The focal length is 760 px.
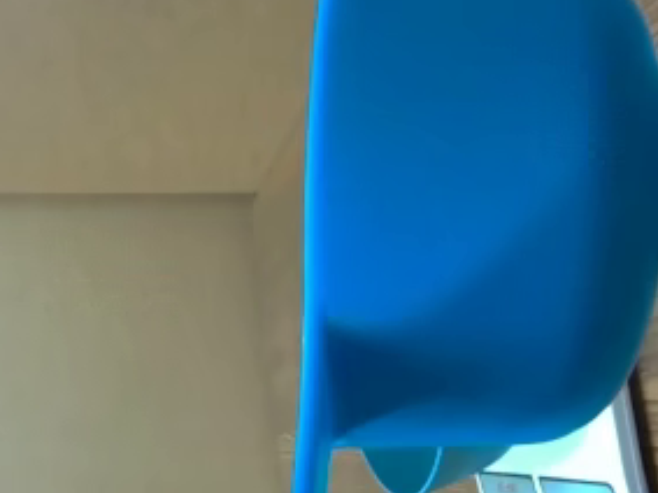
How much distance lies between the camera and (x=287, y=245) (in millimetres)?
1015

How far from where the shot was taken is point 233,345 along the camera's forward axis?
46.54 inches

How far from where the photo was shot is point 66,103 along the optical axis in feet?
2.678

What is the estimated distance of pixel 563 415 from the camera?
0.095m

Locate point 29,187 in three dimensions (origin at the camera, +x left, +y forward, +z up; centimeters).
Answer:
(41.0, 103.4, 8.0)

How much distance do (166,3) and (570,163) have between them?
2.074ft

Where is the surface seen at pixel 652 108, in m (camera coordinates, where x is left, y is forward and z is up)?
(-0.039, 0.093, 0.017)

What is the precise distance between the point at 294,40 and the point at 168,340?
1.848 ft

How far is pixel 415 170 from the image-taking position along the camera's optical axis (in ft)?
0.289

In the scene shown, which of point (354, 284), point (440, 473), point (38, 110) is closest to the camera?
point (354, 284)

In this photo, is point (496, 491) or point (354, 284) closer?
point (354, 284)

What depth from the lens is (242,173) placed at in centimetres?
108.3

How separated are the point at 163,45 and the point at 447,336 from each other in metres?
0.695

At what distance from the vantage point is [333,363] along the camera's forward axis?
0.286ft

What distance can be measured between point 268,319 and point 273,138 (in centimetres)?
31.1

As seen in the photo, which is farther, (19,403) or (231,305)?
(231,305)

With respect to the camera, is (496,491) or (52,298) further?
(52,298)

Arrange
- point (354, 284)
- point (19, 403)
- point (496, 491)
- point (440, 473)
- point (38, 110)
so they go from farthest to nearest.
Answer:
1. point (19, 403)
2. point (38, 110)
3. point (496, 491)
4. point (440, 473)
5. point (354, 284)

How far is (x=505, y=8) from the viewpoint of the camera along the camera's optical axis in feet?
0.308

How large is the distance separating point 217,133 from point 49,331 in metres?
0.393

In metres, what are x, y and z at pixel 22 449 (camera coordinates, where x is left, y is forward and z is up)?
(0.433, 1.046, -0.287)

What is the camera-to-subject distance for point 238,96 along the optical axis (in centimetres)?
85.3

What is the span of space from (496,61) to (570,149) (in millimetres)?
14
